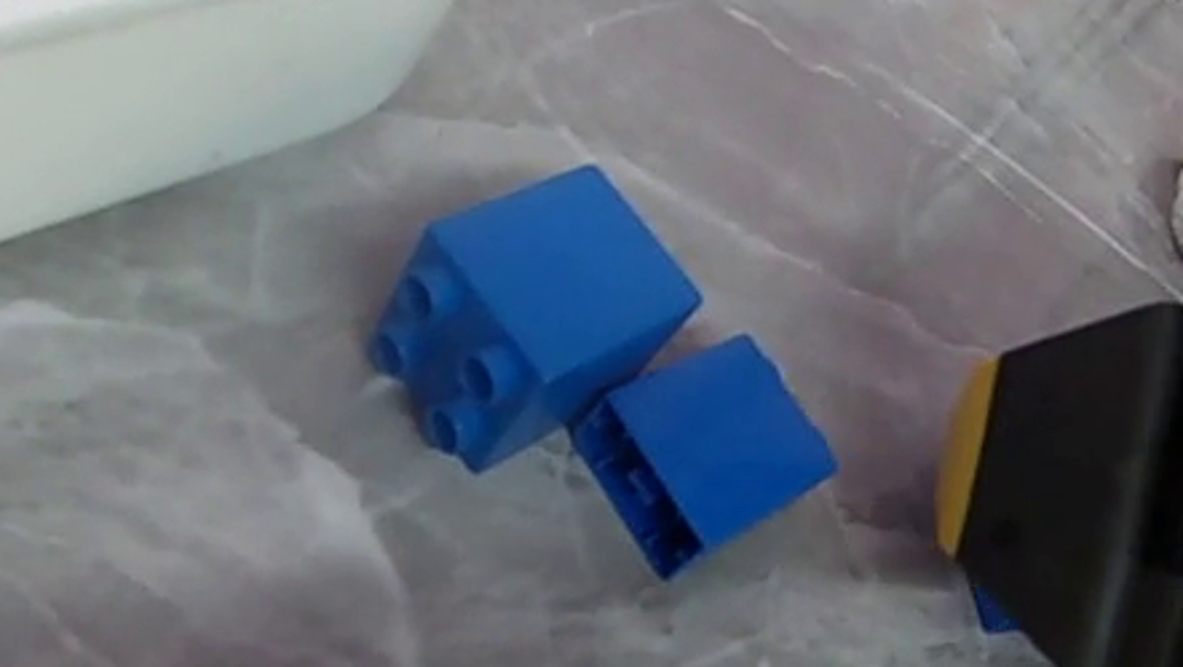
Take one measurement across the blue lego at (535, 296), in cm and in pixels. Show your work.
Physical size ≈ 4.9 cm
Edges: (410, 396), (637, 217)
Apparent size = √((637 - 410)² + (396 - 217)²) = 289 px
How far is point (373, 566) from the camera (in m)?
0.175
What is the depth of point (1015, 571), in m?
0.175
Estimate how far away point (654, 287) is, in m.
0.183
